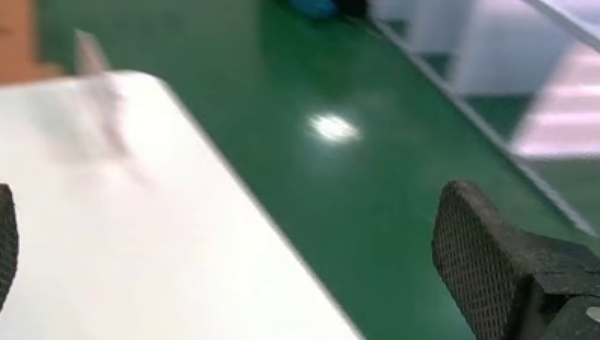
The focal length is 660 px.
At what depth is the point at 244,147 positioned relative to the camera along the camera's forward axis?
2.013 metres

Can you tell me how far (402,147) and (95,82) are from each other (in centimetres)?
134.9

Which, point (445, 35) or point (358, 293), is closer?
point (358, 293)

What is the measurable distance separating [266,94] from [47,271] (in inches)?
64.84

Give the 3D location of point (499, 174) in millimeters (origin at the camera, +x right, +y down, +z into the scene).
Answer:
(581, 14, 2091)

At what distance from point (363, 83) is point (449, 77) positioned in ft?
0.981

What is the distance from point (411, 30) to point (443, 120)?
18.82 inches

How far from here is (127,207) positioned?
76.3 centimetres

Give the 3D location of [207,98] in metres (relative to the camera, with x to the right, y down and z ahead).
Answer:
(-0.314, -0.239, 2.201)

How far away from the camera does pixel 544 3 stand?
1.963 metres

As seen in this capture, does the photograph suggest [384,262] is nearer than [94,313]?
No

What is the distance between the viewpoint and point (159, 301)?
0.665m

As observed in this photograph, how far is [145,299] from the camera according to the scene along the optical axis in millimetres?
664

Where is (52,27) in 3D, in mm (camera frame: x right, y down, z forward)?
(-965, -557, 2453)

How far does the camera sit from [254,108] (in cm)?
219.2

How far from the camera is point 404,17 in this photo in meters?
2.763

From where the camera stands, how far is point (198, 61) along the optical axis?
2386mm

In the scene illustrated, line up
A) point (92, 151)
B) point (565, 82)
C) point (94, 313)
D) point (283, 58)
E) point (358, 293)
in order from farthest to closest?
1. point (283, 58)
2. point (565, 82)
3. point (358, 293)
4. point (92, 151)
5. point (94, 313)

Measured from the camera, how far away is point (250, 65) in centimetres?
240.4

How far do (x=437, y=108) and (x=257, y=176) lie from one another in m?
0.751

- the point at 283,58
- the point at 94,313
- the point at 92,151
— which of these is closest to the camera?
the point at 94,313

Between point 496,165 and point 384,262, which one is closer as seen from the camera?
point 384,262

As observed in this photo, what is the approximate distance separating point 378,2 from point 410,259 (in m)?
1.366
